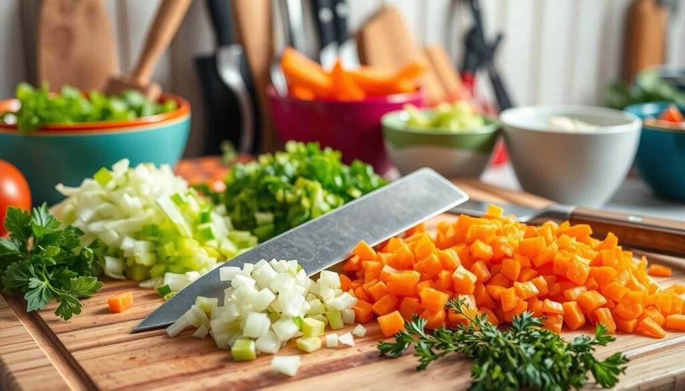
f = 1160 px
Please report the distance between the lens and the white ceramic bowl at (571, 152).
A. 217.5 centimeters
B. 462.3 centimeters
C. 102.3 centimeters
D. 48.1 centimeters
C
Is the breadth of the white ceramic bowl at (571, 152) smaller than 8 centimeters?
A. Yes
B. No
B
